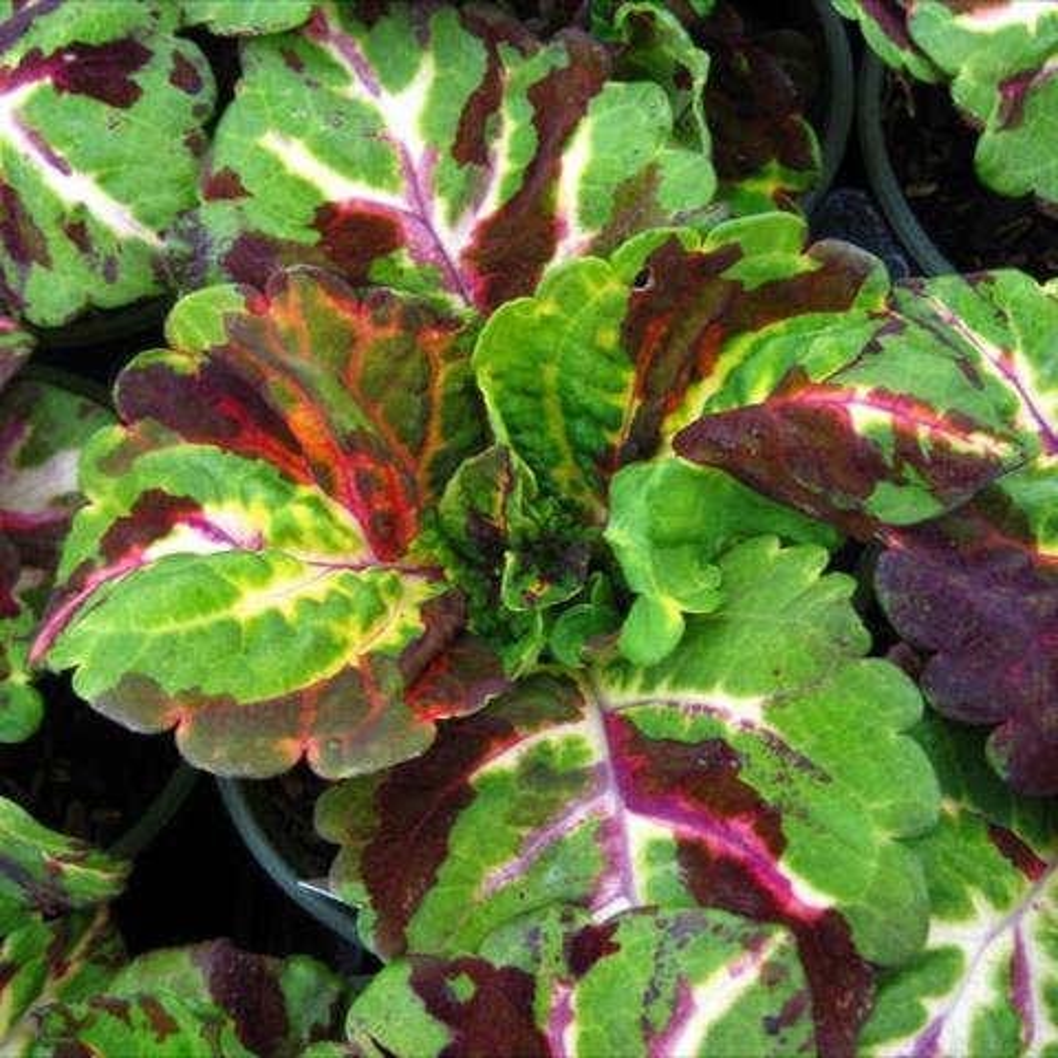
| the leaf with red splotch at (278, 534) grip opening | 95 millimetres |
